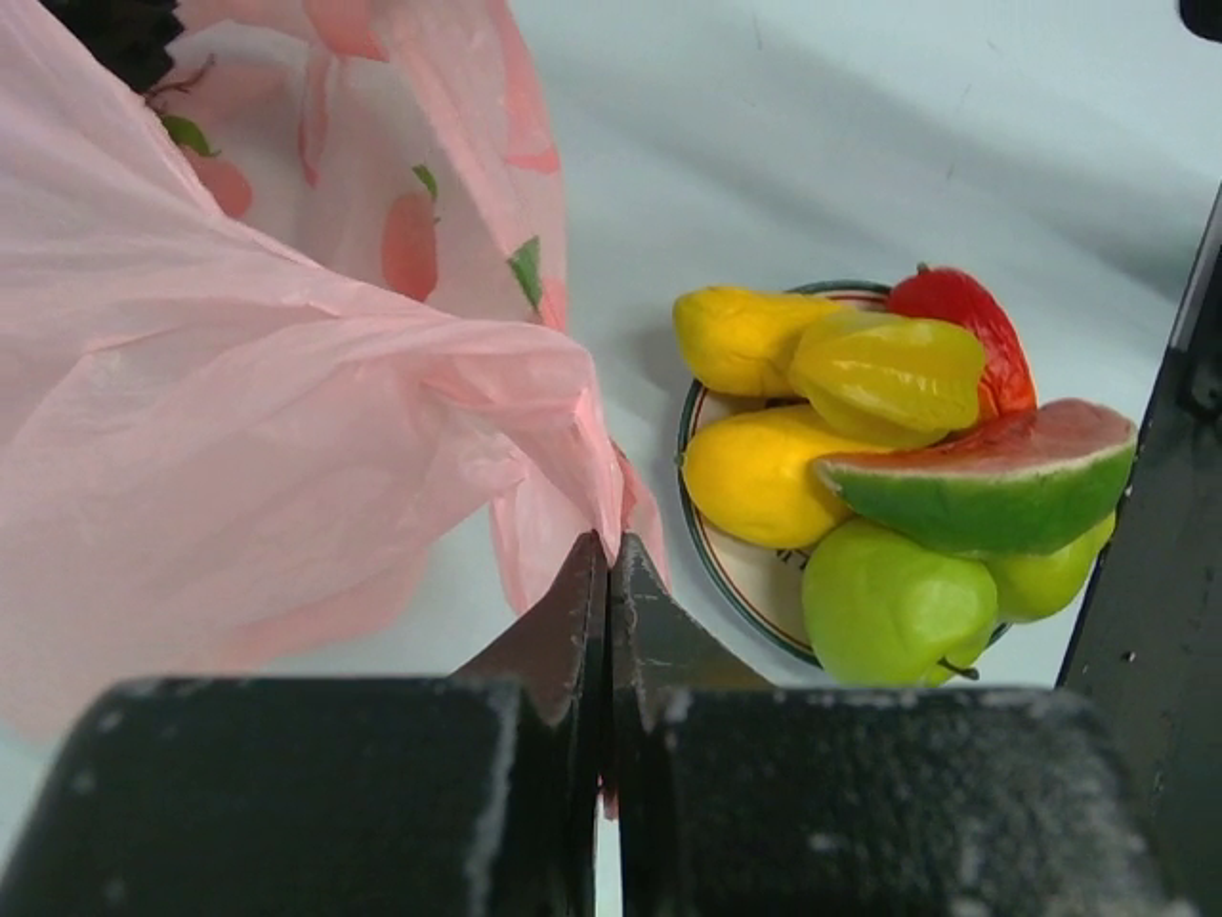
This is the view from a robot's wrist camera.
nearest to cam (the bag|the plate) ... the bag
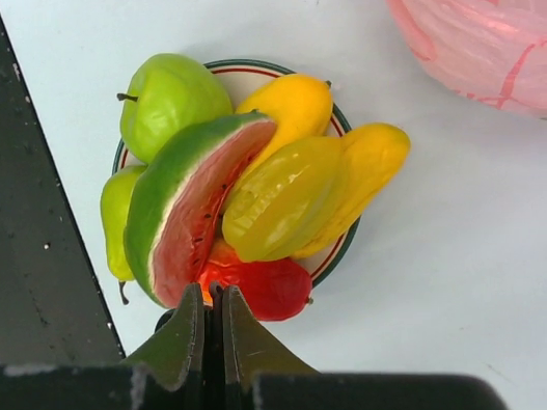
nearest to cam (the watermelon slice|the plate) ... the watermelon slice
